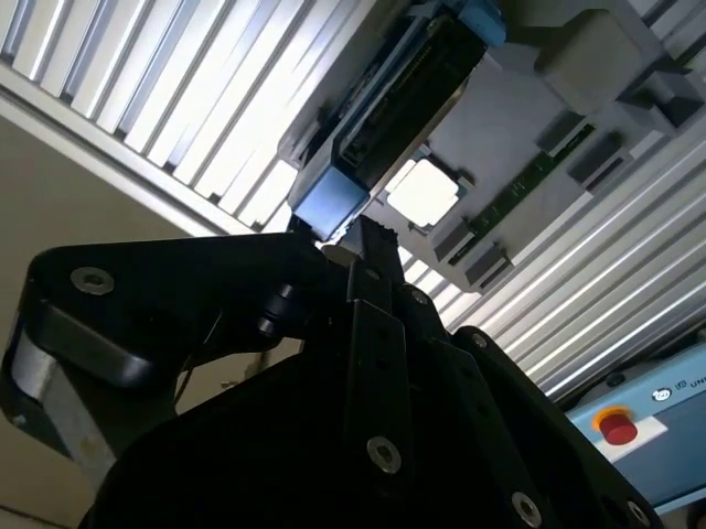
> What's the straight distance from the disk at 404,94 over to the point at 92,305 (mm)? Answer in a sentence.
As the crow flies, the disk at 404,94 to the point at 92,305 is 131 millimetres.
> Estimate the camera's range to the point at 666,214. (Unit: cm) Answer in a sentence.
Seen from the camera, the point at 666,214 lies at a depth of 35.2 centimetres.
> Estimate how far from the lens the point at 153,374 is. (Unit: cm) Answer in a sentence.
The point at 153,374 has a depth from the camera of 6.9 centimetres.
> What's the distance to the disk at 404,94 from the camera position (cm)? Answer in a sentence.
The disk at 404,94 has a depth from the camera of 16.1 centimetres.
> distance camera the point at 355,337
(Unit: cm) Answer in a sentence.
In this image, the depth of the point at 355,337 is roughly 8.7 centimetres.
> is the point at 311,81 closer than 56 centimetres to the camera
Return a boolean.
True
